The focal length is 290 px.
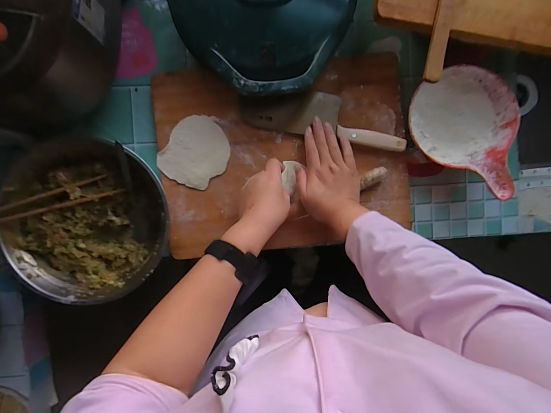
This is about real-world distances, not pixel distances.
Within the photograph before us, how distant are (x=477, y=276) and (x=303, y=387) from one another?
0.739 ft

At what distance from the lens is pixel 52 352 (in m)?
0.599

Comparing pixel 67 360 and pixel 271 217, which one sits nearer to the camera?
pixel 271 217

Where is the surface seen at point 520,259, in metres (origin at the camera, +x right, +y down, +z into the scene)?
(1.212, 0.264, 1.447)

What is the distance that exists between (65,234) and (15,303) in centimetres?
19.7

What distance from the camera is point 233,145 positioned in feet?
1.663

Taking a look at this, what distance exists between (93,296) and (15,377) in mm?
273

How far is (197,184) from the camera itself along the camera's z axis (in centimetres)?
50.5

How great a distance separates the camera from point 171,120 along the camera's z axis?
503 millimetres

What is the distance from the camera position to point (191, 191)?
510 millimetres

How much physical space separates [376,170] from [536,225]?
352 mm

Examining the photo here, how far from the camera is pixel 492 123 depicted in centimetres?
50.3

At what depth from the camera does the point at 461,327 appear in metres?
0.275

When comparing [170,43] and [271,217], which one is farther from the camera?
[170,43]

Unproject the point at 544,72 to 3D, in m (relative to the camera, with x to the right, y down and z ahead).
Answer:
(0.665, -0.331, 0.724)

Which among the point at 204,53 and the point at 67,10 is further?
the point at 204,53

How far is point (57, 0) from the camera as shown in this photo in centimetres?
31.1

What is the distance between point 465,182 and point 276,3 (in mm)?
448

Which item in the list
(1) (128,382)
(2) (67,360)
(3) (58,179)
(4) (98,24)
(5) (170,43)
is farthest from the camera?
(2) (67,360)

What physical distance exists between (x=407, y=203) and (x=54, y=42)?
552 mm

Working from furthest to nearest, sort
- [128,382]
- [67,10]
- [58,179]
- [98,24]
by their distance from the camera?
[58,179] → [98,24] → [67,10] → [128,382]

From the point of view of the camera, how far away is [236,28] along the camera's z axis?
0.423 meters

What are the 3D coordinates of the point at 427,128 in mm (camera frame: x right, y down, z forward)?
(262, -135, 506)
